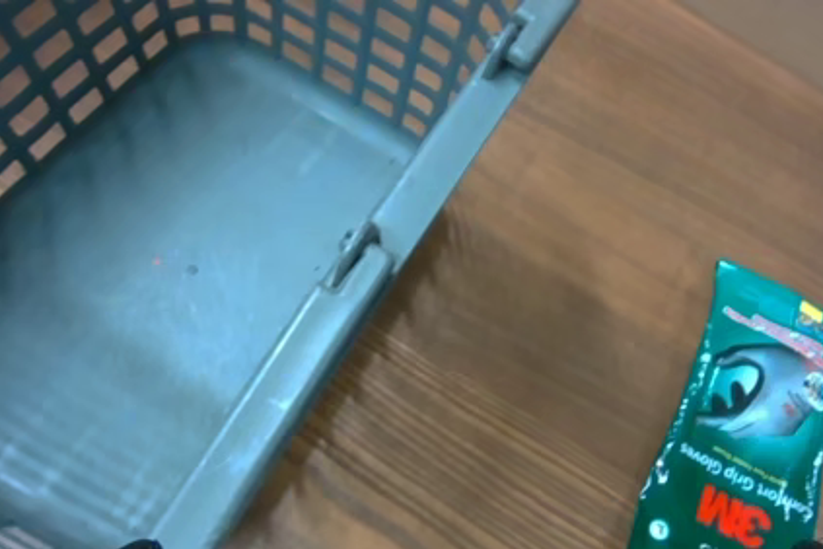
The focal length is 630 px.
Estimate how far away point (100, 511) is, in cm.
36.0
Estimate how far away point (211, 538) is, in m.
0.141
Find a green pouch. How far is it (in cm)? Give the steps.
Pixel: (732, 489)
Opposite edges: (674, 424), (822, 474)
Apparent span = sqrt((822 - 674)^2 + (474 - 424)^2) = 156 px
Real span: about 12.5 cm
Depth = focal length * real span / apparent span = 630 * 12.5 / 156 = 50.5 cm
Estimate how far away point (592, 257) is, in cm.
53.8
